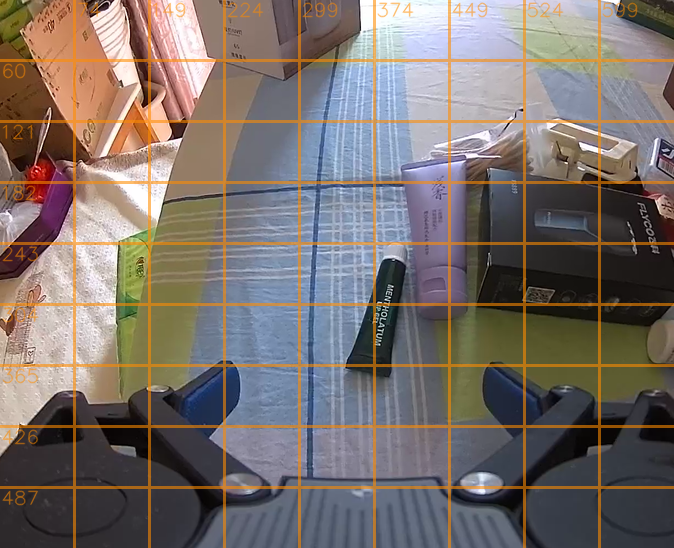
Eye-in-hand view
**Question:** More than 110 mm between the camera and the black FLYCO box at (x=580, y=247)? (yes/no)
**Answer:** Yes

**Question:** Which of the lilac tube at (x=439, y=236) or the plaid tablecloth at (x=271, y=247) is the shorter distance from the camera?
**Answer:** The lilac tube

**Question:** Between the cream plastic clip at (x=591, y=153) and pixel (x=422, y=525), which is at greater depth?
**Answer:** The cream plastic clip at (x=591, y=153)

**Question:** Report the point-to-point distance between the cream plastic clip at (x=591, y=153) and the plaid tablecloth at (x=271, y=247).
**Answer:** About 235 mm

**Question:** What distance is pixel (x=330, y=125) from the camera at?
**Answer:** About 339 mm

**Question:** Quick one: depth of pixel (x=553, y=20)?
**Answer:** About 437 mm

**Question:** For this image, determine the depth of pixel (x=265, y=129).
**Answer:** About 344 mm

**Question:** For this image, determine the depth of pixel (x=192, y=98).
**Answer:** About 1483 mm

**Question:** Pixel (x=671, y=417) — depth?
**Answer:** About 67 mm

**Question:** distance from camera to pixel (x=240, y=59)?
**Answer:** About 397 mm

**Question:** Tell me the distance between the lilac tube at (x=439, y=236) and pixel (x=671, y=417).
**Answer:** About 175 mm

